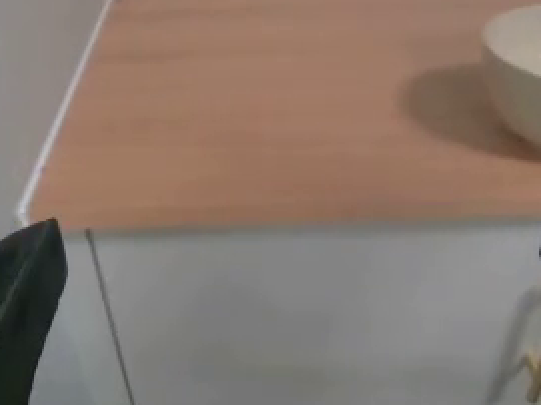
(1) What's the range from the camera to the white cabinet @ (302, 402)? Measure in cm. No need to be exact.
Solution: Roughly 56 centimetres.
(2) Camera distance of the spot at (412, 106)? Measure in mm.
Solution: Roughly 518 millimetres.
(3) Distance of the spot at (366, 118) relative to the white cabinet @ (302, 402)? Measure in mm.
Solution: Roughly 251 millimetres.
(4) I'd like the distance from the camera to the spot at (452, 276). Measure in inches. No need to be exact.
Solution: Roughly 19 inches.
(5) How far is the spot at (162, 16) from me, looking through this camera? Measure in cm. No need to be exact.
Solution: Roughly 65 centimetres.
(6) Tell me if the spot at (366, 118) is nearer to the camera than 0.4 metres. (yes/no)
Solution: No.
